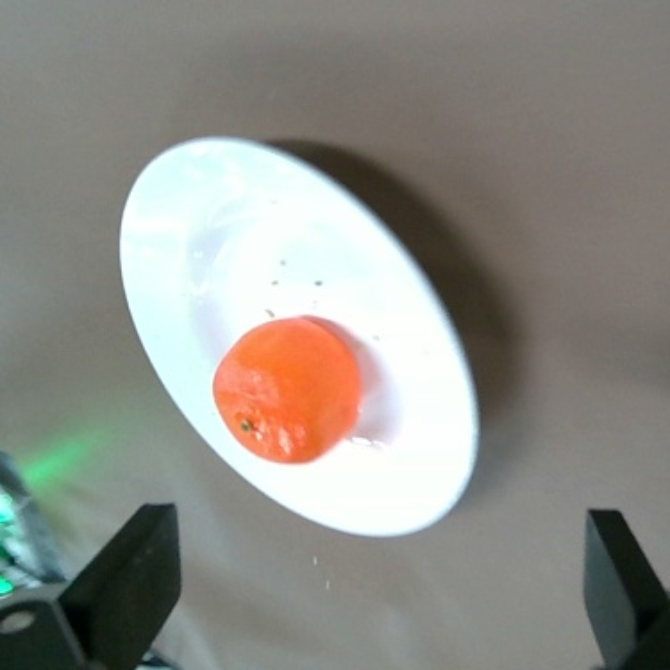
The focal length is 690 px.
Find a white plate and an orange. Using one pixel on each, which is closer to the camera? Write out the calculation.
White plate: at (240, 238), depth ≈ 35.5 cm
Orange: at (288, 381), depth ≈ 32.1 cm
Compare the depths: 32.1 < 35.5
Closer to the camera: orange
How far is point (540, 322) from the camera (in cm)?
29.4
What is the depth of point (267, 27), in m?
0.301
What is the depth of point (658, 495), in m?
0.301
